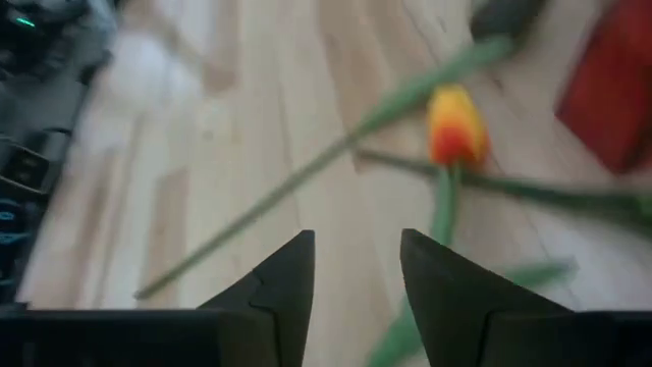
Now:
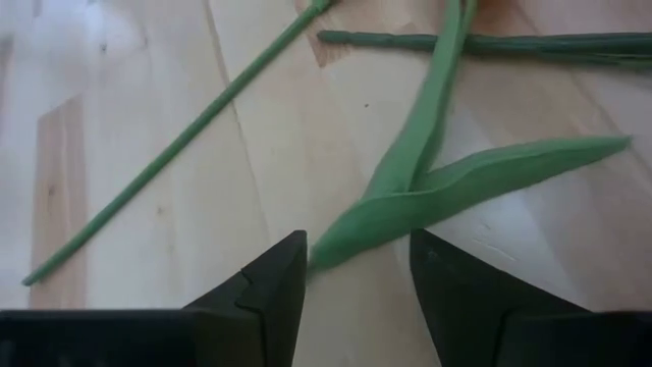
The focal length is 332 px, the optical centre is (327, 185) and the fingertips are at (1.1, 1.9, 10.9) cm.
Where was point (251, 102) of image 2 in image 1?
[306, 193]
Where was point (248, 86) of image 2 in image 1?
[304, 182]
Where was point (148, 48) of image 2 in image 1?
[238, 139]
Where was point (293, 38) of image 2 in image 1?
[341, 152]
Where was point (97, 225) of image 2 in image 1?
[189, 263]
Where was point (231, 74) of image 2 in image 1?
[294, 169]
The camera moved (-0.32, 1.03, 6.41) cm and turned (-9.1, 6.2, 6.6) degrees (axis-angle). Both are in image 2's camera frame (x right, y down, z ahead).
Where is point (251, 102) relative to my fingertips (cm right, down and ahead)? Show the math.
Match in image 1: (306, 193)
Lens distortion: small
Without the rotation = (306, 193) rotated by (9.1, -6.2, -6.6) degrees = (267, 144)
Shift in y = 144 - 102 = 42 px
Pixels from centre = 144 - 185 = -41 px
Depth = (focal length * move down - pixels from centre * move ahead) / shift = (332 * 1.03 - (-41) * 6.41) / 42 = (341.96 - (-262.81)) / 42 = 604.77 / 42 = 14.4 cm
Right of the camera = (x - centre x) * depth / focal length = (251 - 327) * 14.4 / 332 = -3.3 cm
Down from the camera = (y - centre y) * depth / focal length = (102 - 185) * 14.4 / 332 = -3.6 cm
From the fingertips = (right, down, depth) - fingertips = (-3.3, -3.6, 14.4) - (1.1, 1.9, 10.9) = (-4.4, -5.5, 3.5) cm
Between the fingers? no
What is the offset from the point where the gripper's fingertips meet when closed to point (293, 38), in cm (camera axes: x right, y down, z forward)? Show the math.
Match in image 1: (341, 152)
Lens distortion: small
Without the rotation = (341, 152) rotated by (9.1, -6.2, -6.6) degrees = (298, 98)
Shift in y = 98 - 38 = 60 px
Pixels from centre = 98 - 185 = -87 px
Depth = (focal length * move down - pixels from centre * move ahead) / shift = (332 * 1.03 - (-87) * 6.41) / 60 = (341.96 - (-557.67)) / 60 = 899.63 / 60 = 15.0 cm
Right of the camera = (x - centre x) * depth / focal length = (293 - 327) * 15.0 / 332 = -1.5 cm
Down from the camera = (y - centre y) * depth / focal length = (38 - 185) * 15.0 / 332 = -6.6 cm
From the fingertips = (right, down, depth) - fingertips = (-1.5, -6.6, 15.0) - (1.1, 1.9, 10.9) = (-2.6, -8.5, 4.1) cm
Between the fingers? no
